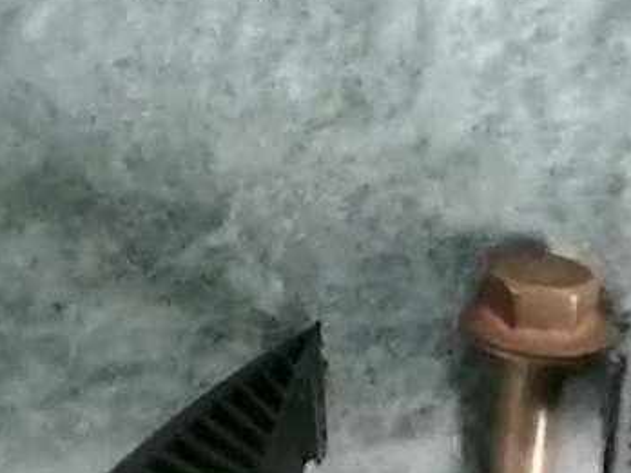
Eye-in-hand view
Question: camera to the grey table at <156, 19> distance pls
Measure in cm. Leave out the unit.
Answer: 11.3

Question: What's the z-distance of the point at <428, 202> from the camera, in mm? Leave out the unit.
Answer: 115

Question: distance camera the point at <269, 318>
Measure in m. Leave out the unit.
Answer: 0.121

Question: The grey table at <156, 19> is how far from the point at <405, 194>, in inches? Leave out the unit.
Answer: 1.6

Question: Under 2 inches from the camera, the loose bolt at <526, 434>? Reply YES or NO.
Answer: NO.

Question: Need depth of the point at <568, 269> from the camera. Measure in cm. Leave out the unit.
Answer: 10.9

